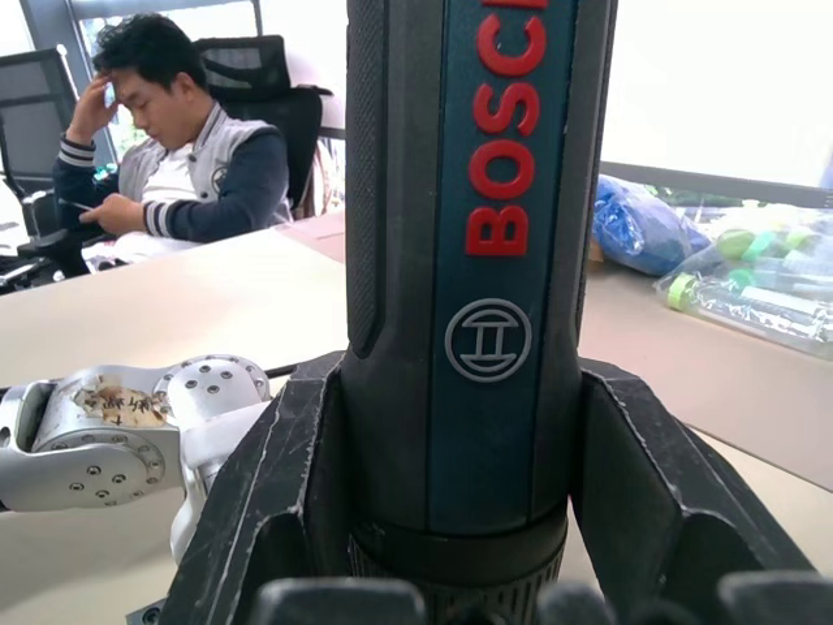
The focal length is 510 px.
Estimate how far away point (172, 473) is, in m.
0.24
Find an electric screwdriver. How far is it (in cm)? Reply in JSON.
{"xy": [475, 97], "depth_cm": 5.9}
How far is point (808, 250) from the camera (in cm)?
47.8
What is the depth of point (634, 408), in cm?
6.9
